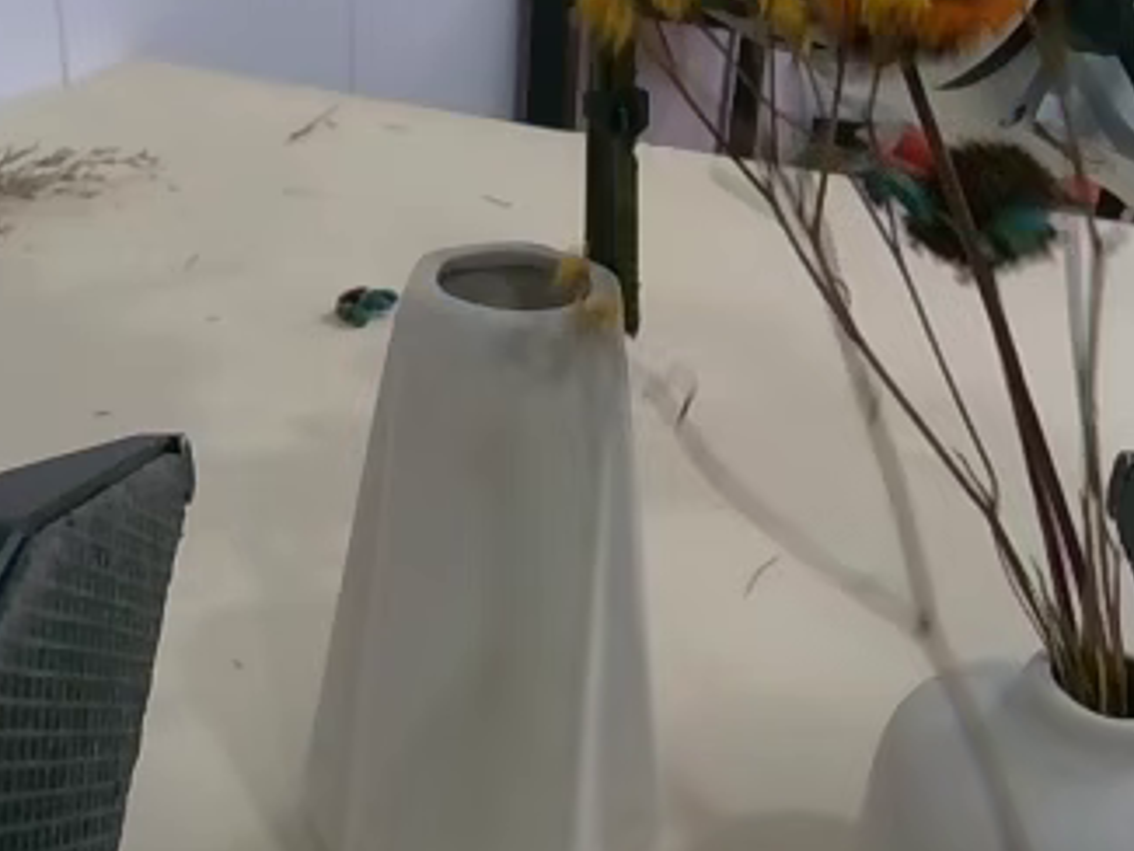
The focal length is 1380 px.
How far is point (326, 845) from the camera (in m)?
0.32
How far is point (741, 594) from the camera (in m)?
0.42
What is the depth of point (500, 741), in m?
0.27
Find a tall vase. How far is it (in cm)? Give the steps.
Position in the image: (483, 573)
Edge pixels: (340, 599), (643, 599)
Apparent span = 643 - 340 = 303 px
Actual span ≈ 6.1 cm
Distance = focal length * actual span / apparent span = 1380 * 6.1 / 303 = 27.8 cm
